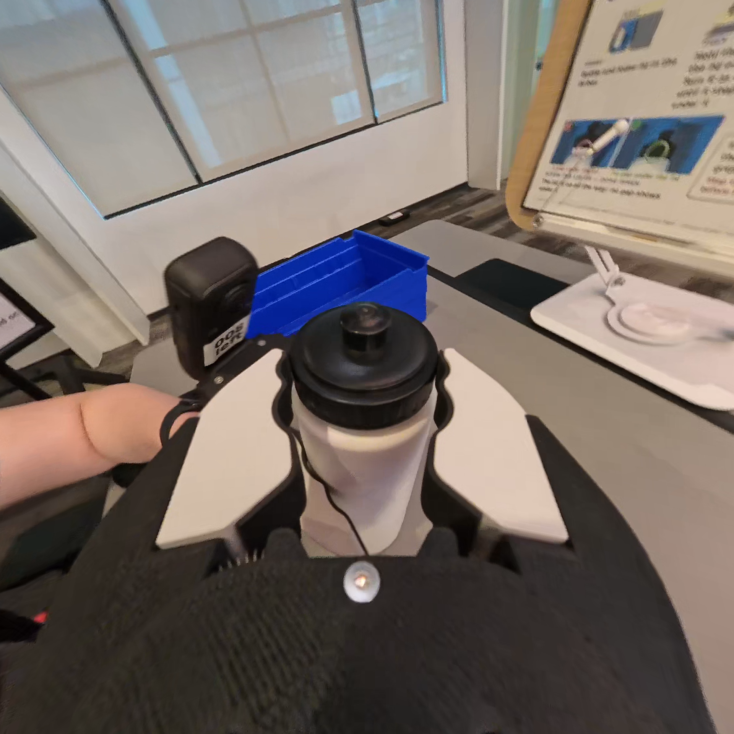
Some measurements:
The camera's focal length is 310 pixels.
Q1. Now determine: the tilted instruction board located at (635, 119) or the black lid located at (363, 377), which is farther from the camera?
A1. The tilted instruction board.

Q2. Now determine: pixel (702, 491) or pixel (198, 164), which is farther from the camera?
A2. Pixel (198, 164).

Q3. Now determine: pixel (514, 413) or pixel (600, 463), which is farther from the camera?
A3. Pixel (600, 463).

Q4. Now determine: pixel (414, 59) or pixel (643, 164), which is farther from the camera?
A4. Pixel (414, 59).

Q5. Tell me the distance between the camera and pixel (220, 151). Give it in m. No need to be exact.
A5. 2.29 metres.

